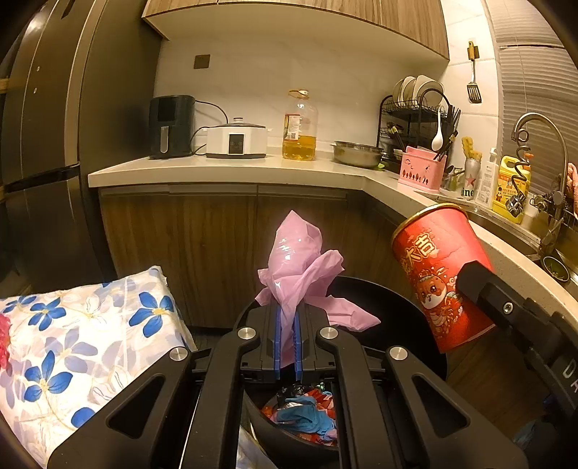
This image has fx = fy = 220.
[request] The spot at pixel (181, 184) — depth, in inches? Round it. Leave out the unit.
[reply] 25
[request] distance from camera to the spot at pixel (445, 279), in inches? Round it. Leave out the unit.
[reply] 4
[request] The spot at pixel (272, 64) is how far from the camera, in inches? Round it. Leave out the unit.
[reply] 37
